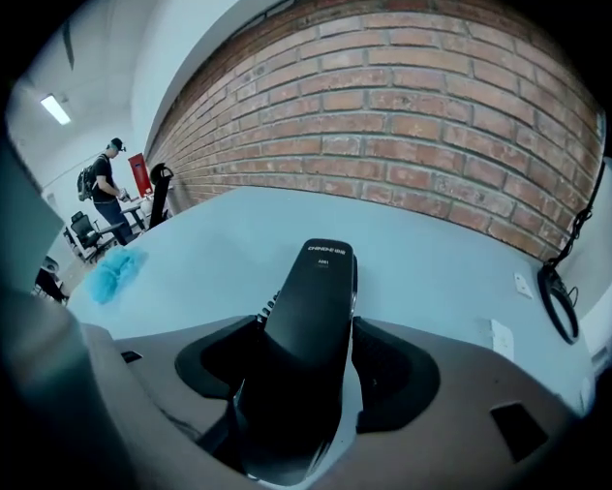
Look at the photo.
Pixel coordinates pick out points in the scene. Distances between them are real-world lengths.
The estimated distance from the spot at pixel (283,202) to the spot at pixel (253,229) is fifteen centimetres.
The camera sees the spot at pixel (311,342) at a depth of nine centimetres.
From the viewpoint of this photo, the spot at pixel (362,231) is twenty-seven centimetres away.
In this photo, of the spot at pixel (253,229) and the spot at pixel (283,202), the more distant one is the spot at pixel (283,202).
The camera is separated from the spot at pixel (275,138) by forty-three centimetres.
